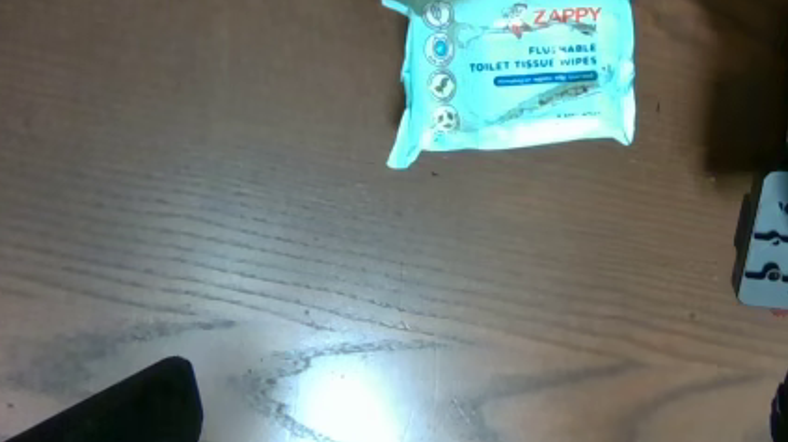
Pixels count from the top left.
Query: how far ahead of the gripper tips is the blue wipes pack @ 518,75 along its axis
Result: 197 millimeters
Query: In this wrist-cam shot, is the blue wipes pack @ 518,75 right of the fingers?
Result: yes
